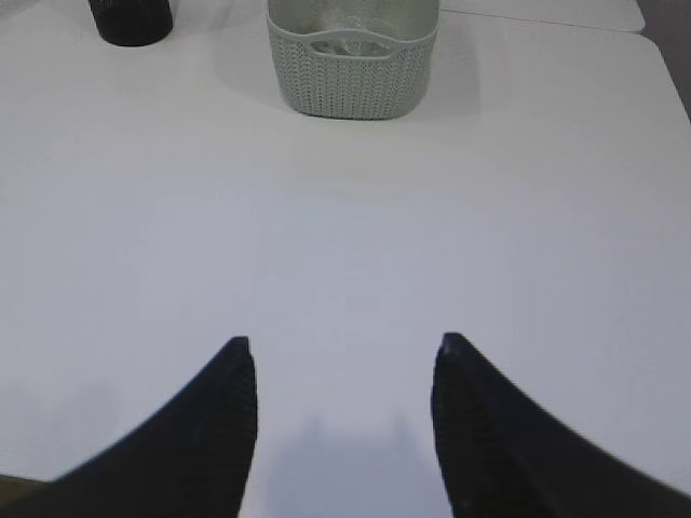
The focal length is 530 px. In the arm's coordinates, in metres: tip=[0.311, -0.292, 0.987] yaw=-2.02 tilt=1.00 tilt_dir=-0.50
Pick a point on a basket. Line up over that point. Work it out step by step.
Basket: pixel (351, 65)
Spot straight below the gripper: (308, 490)
Gap right in the picture ≈ 0.028 m
Gap up in the picture ≈ 0.319 m
Picture right, in the arm's axes = (cos(yaw), sin(yaw)) = (cos(-2.02), sin(-2.02)) = (-0.434, -0.901)
Picture up, in the arm's axes = (-sin(yaw), cos(yaw)) = (0.901, -0.434)
Move = gap right × picture right + gap up × picture up = 0.028 × (-0.434, -0.901) + 0.319 × (0.901, -0.434) = (0.275, -0.164) m
Goal = tip + move = (0.311, -0.292) + (0.275, -0.164) = (0.586, -0.456) m
Length of the move = √(0.275² + (-0.164)²) = 0.320 m
Lined up to begin with (within 0.02 m)? 0.320 ≥ 0.02, so no
